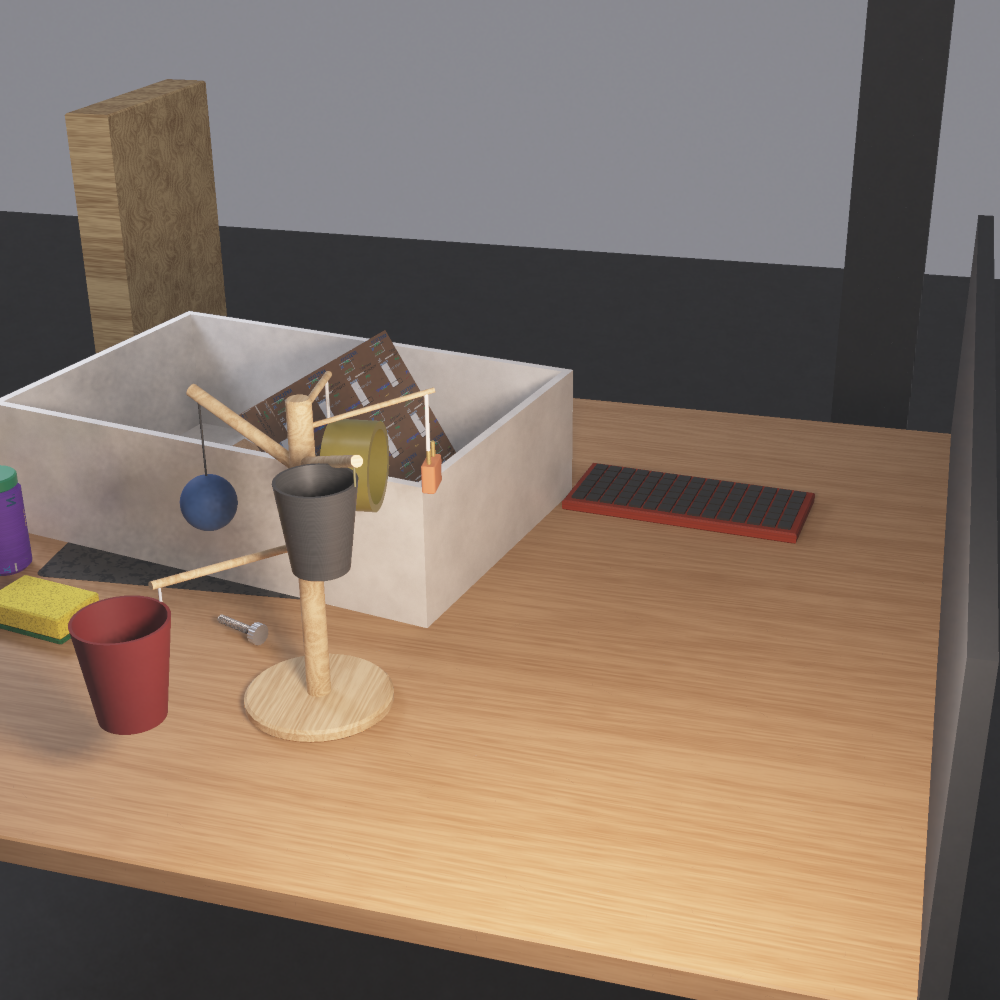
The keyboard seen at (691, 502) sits 6.3 ft from the camera.
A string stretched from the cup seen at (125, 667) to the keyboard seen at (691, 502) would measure 2.8 ft.
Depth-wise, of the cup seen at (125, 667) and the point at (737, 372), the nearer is the cup seen at (125, 667).
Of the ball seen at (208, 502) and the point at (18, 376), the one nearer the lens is the ball seen at (208, 502).
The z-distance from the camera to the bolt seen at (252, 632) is 5.3 ft.
